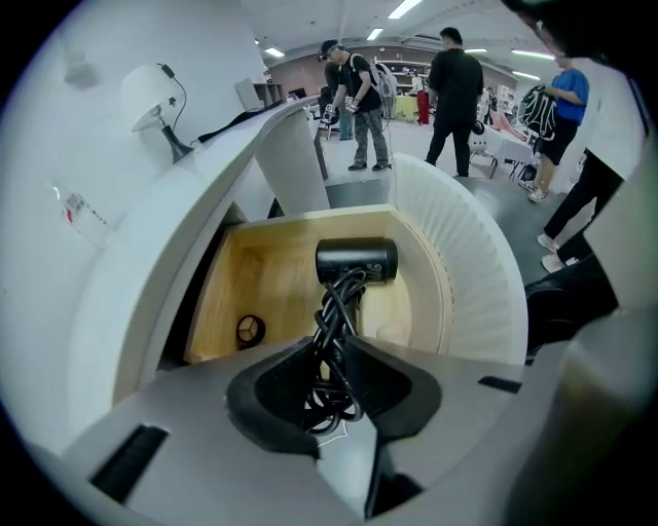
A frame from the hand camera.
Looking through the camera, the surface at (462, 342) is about 10.5 cm away.
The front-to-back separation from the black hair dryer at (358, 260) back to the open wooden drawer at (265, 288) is 7.1 cm.
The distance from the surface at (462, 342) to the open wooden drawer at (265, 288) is 30.6 cm.
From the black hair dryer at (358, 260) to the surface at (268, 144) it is 62.1 cm.
